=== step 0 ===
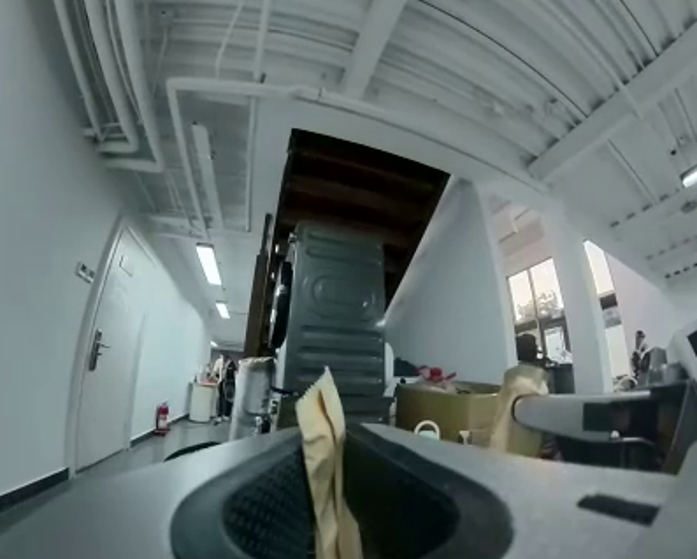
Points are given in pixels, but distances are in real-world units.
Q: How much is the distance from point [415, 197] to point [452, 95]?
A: 0.86 m
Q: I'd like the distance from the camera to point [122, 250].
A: 1.82 m
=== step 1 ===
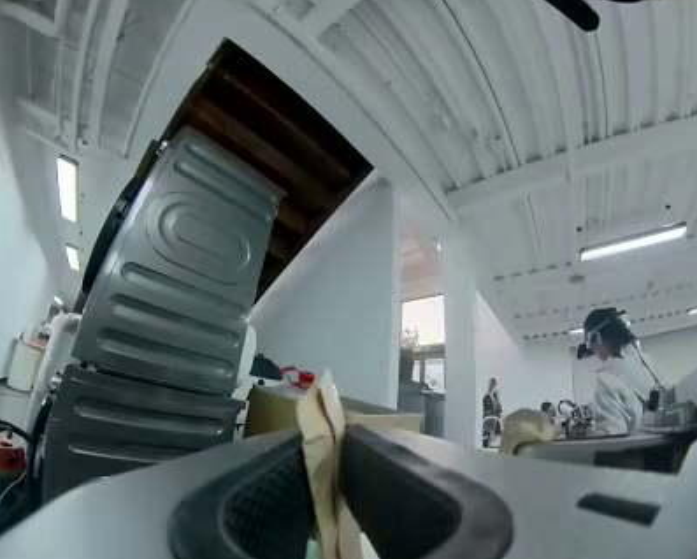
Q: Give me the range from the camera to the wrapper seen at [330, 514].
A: 0.09 m
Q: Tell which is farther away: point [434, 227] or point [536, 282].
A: point [536, 282]
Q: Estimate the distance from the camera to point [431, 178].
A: 1.93 m
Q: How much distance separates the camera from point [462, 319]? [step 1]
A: 2.11 m
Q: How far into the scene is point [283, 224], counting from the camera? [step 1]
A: 1.96 m
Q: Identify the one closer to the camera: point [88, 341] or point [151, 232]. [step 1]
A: point [88, 341]
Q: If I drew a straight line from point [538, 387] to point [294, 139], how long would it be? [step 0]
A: 1.84 m
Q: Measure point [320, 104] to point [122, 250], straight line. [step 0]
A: 1.95 m
